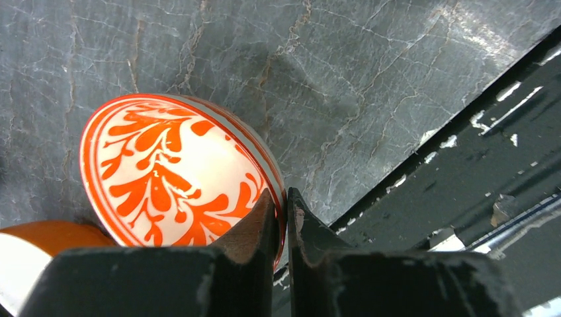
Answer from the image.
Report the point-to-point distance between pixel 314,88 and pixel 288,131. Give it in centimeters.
3.0
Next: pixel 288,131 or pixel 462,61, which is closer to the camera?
pixel 462,61
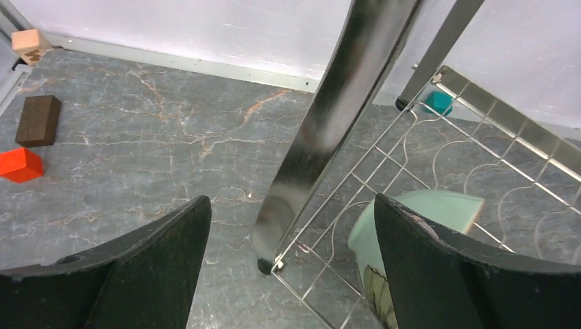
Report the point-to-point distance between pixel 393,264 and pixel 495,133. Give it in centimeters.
34.8
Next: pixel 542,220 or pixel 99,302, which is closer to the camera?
pixel 99,302
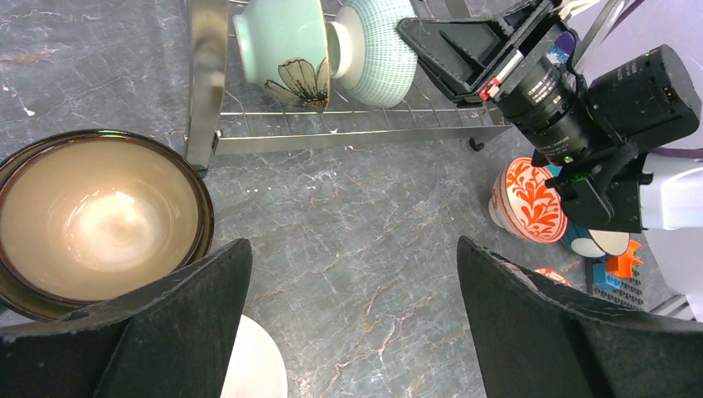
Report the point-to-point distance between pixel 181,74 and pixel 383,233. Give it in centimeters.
26.2
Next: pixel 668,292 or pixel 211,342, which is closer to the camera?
pixel 211,342
